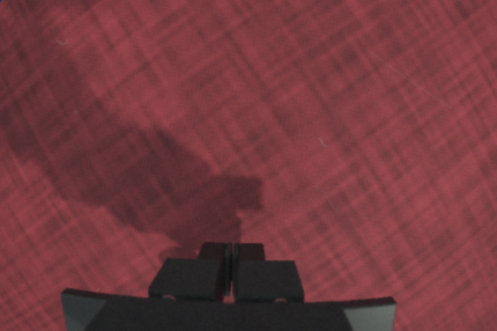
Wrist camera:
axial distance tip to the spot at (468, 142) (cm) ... 1.7
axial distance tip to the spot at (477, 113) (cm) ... 1.7
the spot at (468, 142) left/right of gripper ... right
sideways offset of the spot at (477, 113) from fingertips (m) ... right by 0.135
